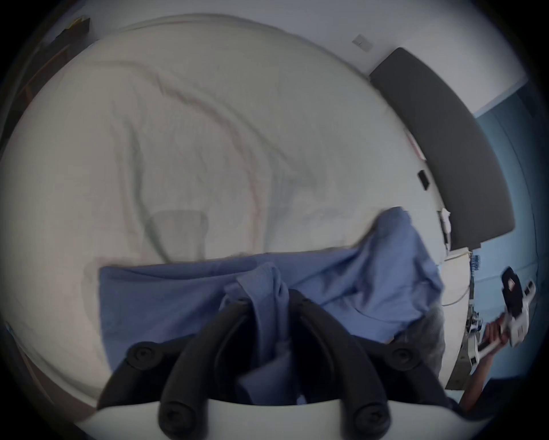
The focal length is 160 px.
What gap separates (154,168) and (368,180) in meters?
0.266

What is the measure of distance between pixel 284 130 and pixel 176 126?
0.394 feet

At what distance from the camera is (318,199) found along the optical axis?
166mm

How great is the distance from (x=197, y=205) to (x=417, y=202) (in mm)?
445

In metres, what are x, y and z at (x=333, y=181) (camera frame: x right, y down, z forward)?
(0.070, -0.046, 0.181)

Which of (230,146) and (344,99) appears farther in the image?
(344,99)

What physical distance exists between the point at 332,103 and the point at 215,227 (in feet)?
1.021

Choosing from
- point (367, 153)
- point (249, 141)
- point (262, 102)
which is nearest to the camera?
point (249, 141)

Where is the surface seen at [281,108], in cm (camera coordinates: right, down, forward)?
(0.9, -15.0, 18.6)

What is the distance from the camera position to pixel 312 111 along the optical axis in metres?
0.212

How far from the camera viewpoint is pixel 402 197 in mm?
256

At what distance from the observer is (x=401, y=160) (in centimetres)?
31.8

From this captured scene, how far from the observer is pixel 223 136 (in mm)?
142

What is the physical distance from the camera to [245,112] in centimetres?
16.1

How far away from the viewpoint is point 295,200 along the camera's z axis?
15.5 centimetres

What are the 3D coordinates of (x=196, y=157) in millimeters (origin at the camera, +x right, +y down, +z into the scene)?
(-70, -57, 127)

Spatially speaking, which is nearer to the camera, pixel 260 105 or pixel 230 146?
pixel 230 146

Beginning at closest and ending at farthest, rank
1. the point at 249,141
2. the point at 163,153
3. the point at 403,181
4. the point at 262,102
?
the point at 163,153
the point at 249,141
the point at 262,102
the point at 403,181

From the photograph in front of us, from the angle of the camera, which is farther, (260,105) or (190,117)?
(260,105)

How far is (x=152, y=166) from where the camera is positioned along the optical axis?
111 mm

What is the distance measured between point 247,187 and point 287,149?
0.067 meters

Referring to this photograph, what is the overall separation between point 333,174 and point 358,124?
188 mm

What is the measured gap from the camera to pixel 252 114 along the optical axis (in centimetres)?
16.4
